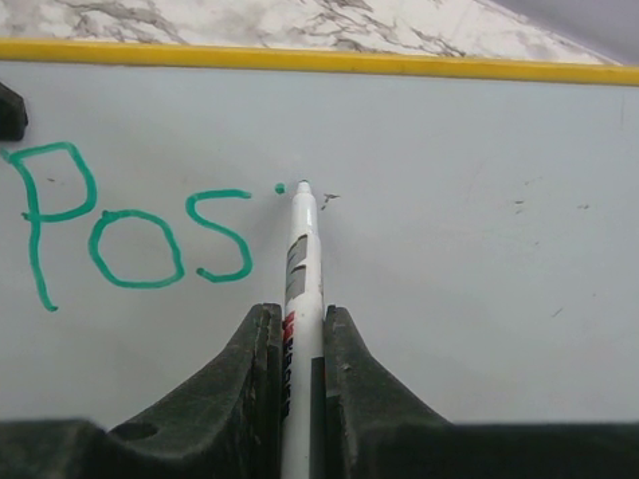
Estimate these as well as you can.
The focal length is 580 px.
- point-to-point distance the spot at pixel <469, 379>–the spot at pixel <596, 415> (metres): 0.074
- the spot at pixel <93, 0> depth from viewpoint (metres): 0.503
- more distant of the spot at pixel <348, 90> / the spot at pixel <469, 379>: spot at pixel <469, 379>
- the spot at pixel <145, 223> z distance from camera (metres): 0.204
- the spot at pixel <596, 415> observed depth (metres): 0.276
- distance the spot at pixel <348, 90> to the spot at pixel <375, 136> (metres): 0.018
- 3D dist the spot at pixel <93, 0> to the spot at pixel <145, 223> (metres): 0.385
